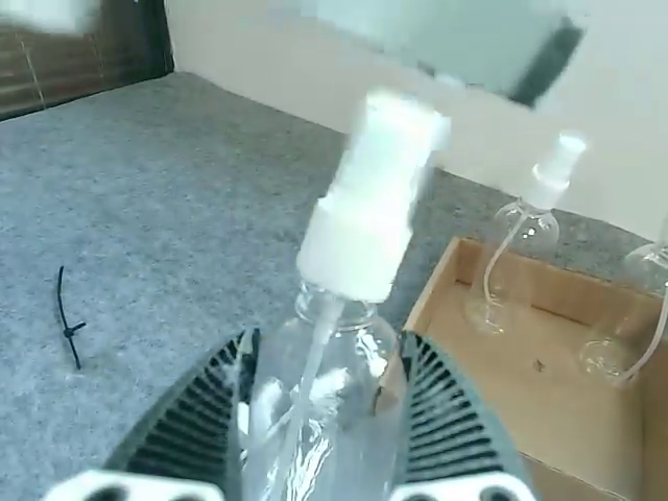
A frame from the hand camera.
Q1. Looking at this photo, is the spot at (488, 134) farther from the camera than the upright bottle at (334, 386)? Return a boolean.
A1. true

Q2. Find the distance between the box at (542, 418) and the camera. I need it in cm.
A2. 28.5 centimetres

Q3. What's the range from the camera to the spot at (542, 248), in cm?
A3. 28.9 centimetres

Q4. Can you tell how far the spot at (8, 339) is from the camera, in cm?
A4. 31.4 centimetres

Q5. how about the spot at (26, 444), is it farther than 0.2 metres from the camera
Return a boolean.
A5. true

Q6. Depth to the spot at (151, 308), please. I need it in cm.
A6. 34.2 centimetres

